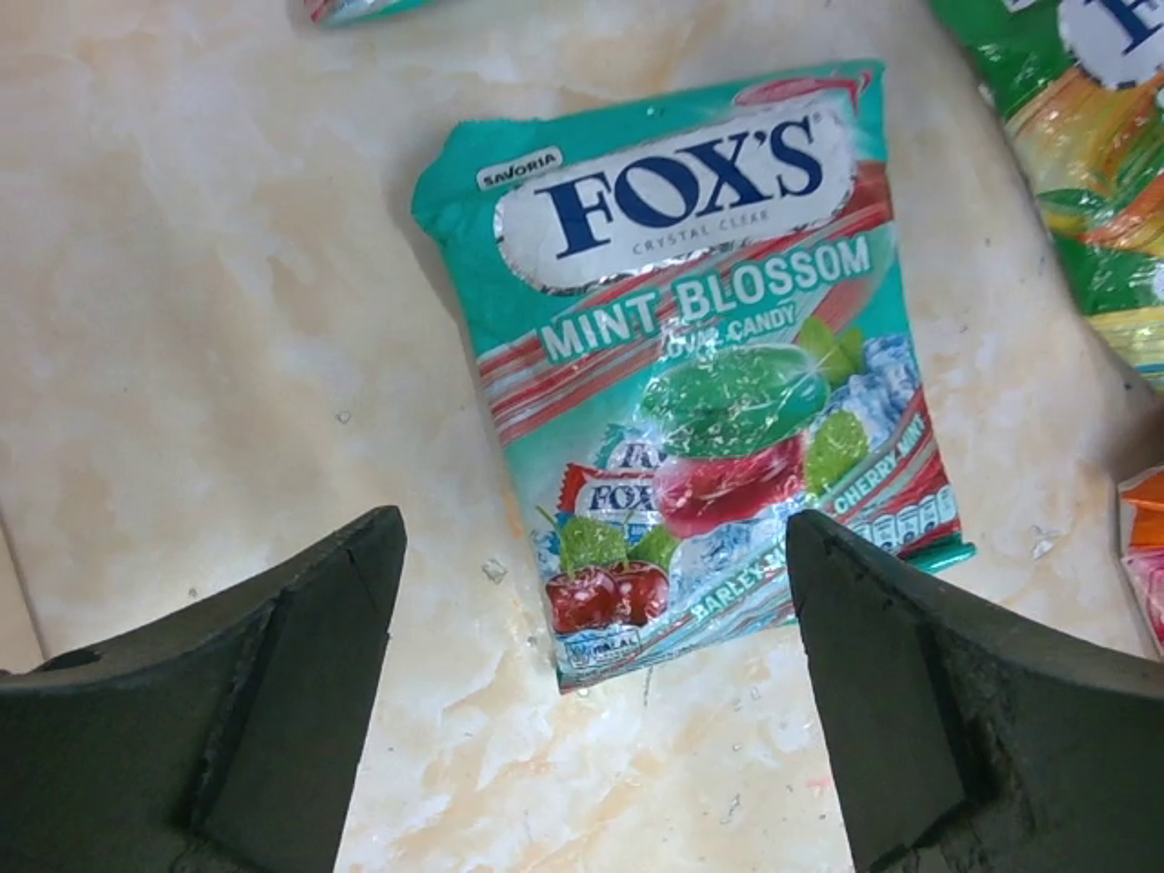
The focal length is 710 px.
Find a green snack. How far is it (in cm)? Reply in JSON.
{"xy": [730, 404], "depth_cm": 18.7}
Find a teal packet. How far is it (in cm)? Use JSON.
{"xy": [677, 271], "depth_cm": 17.8}
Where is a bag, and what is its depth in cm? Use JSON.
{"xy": [1073, 68], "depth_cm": 19.9}
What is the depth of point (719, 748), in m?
0.232
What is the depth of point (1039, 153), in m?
0.210
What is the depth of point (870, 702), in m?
0.105
